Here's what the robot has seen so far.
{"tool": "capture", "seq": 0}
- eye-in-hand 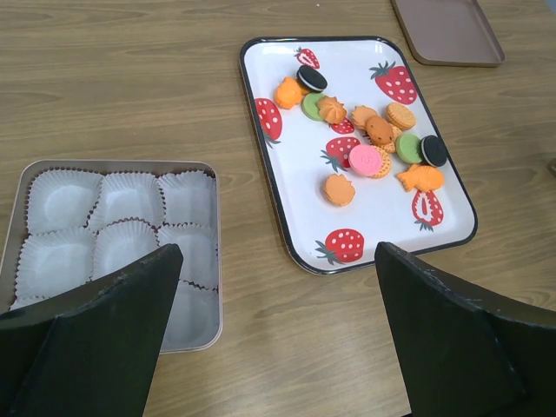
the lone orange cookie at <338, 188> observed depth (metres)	0.422
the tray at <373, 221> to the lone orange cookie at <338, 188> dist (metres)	0.064
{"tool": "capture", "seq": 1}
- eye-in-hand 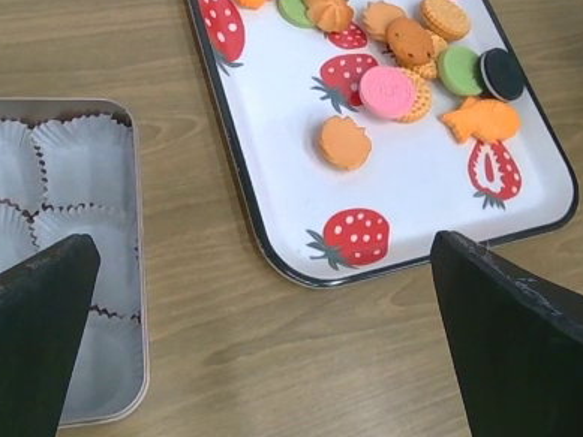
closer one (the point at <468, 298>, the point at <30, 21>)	point at <468, 298>
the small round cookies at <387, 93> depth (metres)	0.447
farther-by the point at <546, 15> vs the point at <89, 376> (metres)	0.210
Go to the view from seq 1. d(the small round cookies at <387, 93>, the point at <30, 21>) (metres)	0.273
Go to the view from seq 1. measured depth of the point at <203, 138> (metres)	0.419
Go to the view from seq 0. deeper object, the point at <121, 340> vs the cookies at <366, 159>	cookies at <366, 159>
